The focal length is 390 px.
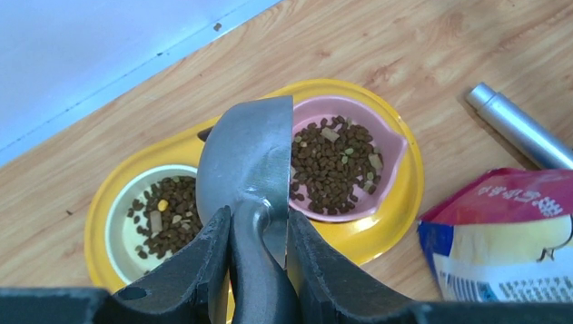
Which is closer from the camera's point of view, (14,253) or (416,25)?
(14,253)

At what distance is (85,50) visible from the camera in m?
0.401

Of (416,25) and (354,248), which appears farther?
(416,25)

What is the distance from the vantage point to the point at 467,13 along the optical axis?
1.622ft

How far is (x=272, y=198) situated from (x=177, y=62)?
36.9 cm

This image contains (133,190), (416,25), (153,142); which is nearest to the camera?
(133,190)

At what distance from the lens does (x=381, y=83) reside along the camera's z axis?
1.535 feet

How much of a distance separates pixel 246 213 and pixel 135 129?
0.352 m

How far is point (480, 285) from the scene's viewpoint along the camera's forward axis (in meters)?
0.297

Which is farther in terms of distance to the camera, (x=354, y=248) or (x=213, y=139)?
(x=354, y=248)

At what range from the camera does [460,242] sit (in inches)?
12.94

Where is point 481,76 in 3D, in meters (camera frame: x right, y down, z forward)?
(0.228, -0.100, 0.473)

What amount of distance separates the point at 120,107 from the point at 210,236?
0.392 meters

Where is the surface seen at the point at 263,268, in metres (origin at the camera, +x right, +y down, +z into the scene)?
(-0.006, 0.029, 0.106)

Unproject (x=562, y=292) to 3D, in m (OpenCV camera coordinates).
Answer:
(0.173, 0.082, 0.252)

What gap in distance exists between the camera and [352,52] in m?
0.477

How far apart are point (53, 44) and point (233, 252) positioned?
1.175ft

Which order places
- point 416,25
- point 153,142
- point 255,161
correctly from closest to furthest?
point 255,161 < point 153,142 < point 416,25

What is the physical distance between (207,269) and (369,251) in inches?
13.38

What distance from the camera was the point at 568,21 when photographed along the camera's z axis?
49.5 cm

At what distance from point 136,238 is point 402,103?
0.329 m

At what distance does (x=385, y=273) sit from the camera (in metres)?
0.413

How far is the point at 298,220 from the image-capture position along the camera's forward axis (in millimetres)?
129
